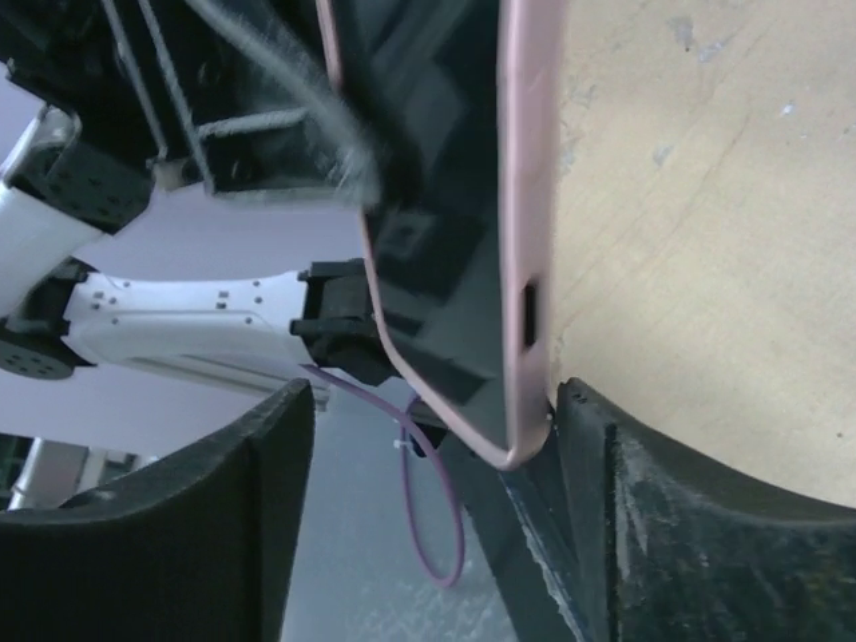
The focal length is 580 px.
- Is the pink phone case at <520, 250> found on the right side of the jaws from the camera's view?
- Yes.
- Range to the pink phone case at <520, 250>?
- Roughly 117 mm.
